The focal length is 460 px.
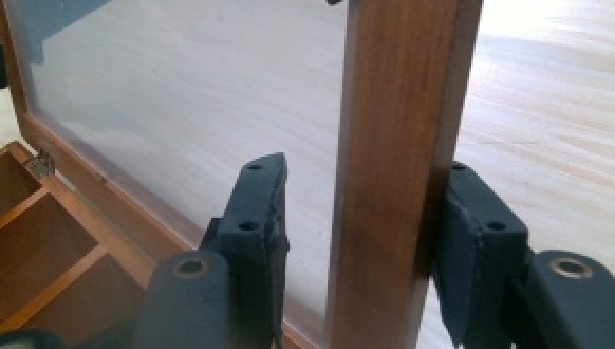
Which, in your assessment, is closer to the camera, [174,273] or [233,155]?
[174,273]

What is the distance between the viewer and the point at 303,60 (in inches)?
3.68

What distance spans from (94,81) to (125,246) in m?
0.07

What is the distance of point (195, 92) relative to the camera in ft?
0.49

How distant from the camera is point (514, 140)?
0.24m

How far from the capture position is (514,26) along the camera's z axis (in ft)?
1.01

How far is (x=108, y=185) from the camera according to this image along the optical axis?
204 mm

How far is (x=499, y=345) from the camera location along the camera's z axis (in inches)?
3.07

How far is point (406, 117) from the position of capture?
0.08 meters

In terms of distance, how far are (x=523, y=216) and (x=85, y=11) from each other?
0.21 metres

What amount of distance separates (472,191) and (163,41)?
0.12 m

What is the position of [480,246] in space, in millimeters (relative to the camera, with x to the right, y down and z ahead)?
(28, 11, 73)

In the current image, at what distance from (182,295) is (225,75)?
7.9 cm

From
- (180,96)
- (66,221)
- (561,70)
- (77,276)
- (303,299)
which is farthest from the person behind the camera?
(561,70)

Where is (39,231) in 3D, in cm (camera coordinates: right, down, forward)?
(-13.2, 2.8, 22.7)

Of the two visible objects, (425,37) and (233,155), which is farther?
(233,155)

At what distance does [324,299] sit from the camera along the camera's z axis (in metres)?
0.11

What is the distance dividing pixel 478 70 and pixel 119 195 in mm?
221

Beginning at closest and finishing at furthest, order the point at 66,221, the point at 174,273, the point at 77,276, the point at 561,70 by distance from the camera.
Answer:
the point at 174,273 < the point at 77,276 < the point at 66,221 < the point at 561,70

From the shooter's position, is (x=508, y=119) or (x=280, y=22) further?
(x=508, y=119)

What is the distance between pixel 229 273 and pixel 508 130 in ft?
0.71

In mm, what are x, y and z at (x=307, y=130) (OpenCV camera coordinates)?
(0, -9, 97)

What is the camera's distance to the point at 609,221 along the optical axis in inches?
7.69
